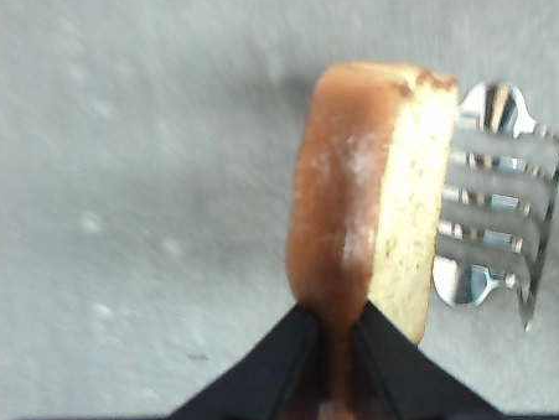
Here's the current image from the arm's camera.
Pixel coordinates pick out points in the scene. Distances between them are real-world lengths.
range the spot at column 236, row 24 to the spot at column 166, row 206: 0.13 metres
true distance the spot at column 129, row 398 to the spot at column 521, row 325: 0.30 metres
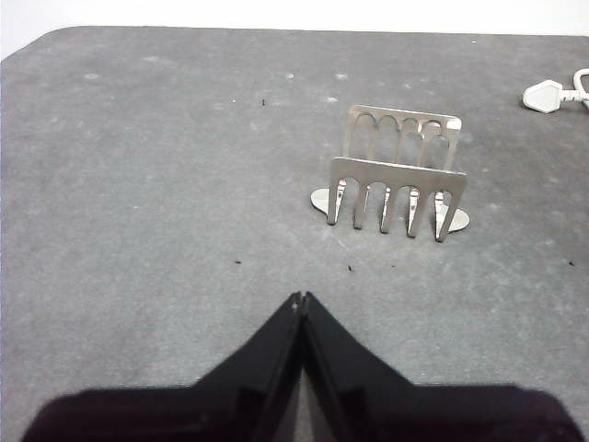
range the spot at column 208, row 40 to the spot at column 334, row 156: 0.36 metres
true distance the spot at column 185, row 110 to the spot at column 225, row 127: 0.06 metres
